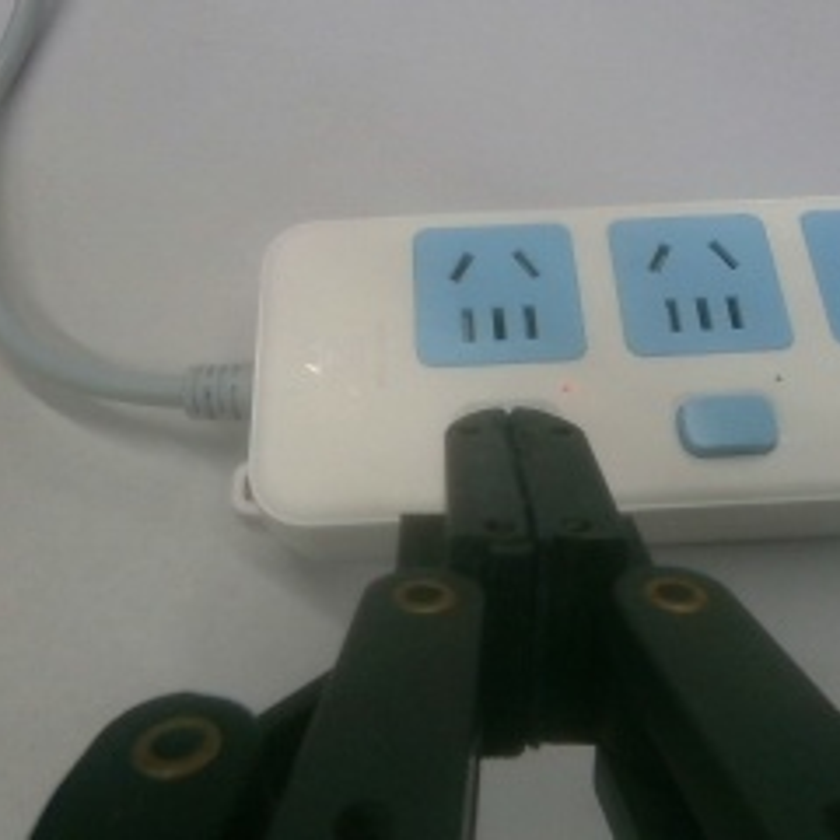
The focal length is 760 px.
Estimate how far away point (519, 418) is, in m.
0.120
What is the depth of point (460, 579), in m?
0.075
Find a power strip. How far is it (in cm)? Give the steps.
Pixel: (677, 351)
Edge pixels: (661, 209), (676, 541)
Apparent span = √((676 - 661)² + (541 - 209)²) = 332 px
True span ≈ 7.1 cm
Distance from the camera = focal length · true span / apparent span = 760 · 7.1 / 332 = 16.3 cm
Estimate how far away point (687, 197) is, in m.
0.204
